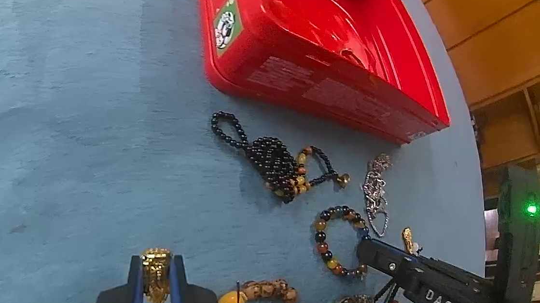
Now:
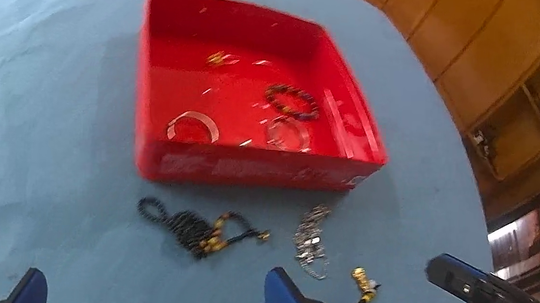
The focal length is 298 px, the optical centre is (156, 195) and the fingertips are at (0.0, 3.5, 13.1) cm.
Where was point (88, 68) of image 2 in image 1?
out of view
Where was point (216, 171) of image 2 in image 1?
[309, 92]
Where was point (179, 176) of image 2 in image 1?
[262, 92]
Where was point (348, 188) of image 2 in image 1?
[404, 142]
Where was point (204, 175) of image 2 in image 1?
[292, 96]
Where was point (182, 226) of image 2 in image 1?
[269, 157]
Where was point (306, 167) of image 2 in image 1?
[389, 108]
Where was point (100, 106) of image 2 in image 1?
out of view
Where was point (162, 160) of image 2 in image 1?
[264, 63]
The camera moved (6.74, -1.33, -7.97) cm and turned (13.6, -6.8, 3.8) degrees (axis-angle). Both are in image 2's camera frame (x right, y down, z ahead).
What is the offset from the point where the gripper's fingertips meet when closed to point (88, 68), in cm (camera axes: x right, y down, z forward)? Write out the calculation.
Same point in image 1: out of view, so can't triangulate
Depth ≈ 30.8 cm
Right of the camera ≈ -7.7 cm
Down from the camera ≈ -14.3 cm
From the fingertips = (right, down, depth) - fingertips = (-7.7, -14.3, 30.8) - (0.0, 3.5, 13.1) = (-7.7, -17.8, 17.7) cm
Between the fingers? no
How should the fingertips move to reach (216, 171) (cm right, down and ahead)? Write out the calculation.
Same point in image 1: (309, 92)
Lens distortion: too large to triangulate
Depth ≈ 24.6 cm
Right of the camera = (x - centre x) · depth / focal length = (216 - 156) · 24.6 / 298 = 5.0 cm
Down from the camera = (y - centre y) · depth / focal length = (171 - 195) · 24.6 / 298 = -2.0 cm
From the fingertips = (right, down, depth) - fingertips = (5.0, -2.0, 24.6) - (0.0, 3.5, 13.1) = (5.0, -5.5, 11.5) cm
Between the fingers? no
